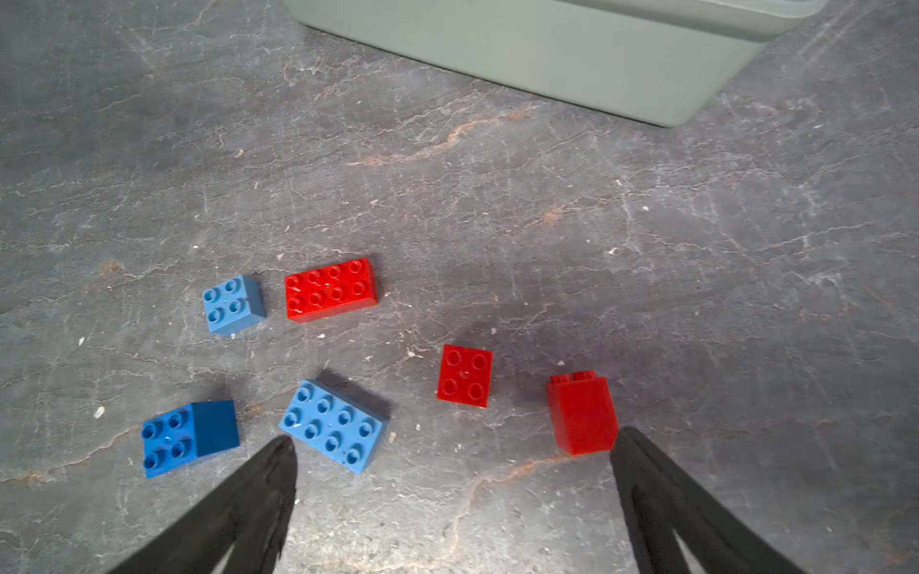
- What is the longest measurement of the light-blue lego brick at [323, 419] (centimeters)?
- 6.6 cm.
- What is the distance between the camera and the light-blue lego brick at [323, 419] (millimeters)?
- 215 mm.
